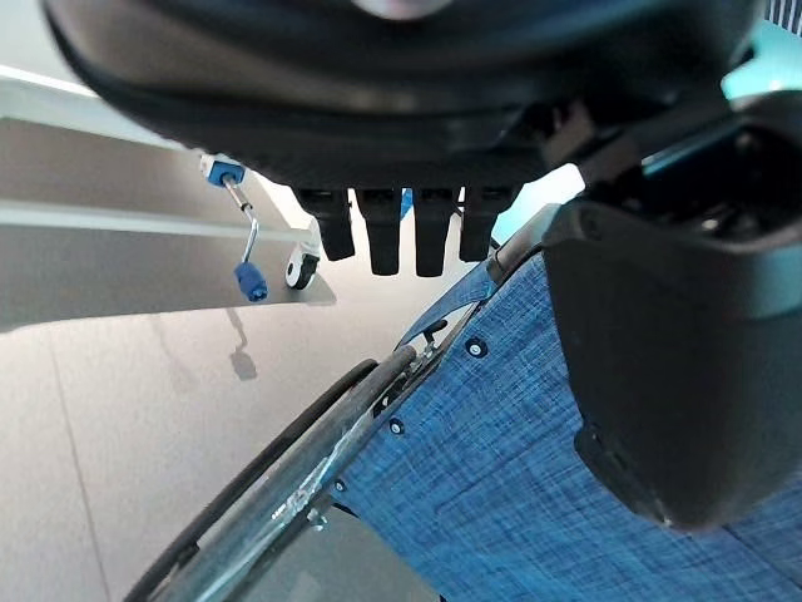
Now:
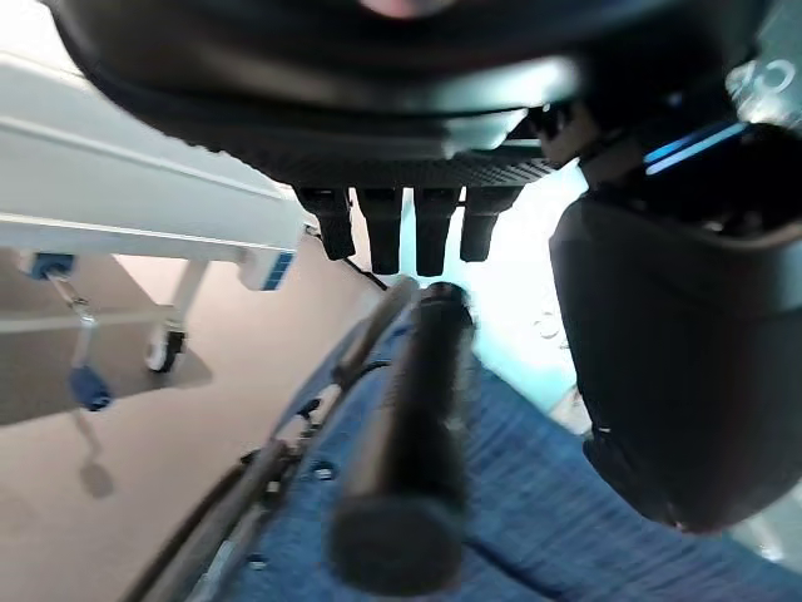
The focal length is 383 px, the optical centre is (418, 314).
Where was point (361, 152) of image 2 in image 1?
on the gripper
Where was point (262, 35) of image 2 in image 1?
on the gripper
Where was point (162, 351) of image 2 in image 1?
[298, 270]
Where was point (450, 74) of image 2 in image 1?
on the gripper
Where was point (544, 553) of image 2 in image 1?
hidden
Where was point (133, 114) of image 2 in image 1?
on the gripper
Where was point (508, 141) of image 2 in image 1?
on the gripper
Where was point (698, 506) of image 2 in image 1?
on the gripper
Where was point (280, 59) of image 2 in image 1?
on the gripper
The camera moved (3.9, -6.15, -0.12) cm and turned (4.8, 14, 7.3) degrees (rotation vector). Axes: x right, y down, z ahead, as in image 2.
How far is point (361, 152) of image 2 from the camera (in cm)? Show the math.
Same point in image 1: it moves with the camera, so can't triangulate
Depth by eye ≈ 6.0 cm
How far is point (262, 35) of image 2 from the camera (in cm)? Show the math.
Same point in image 1: it moves with the camera, so can't triangulate
Depth by eye ≈ 4.2 cm
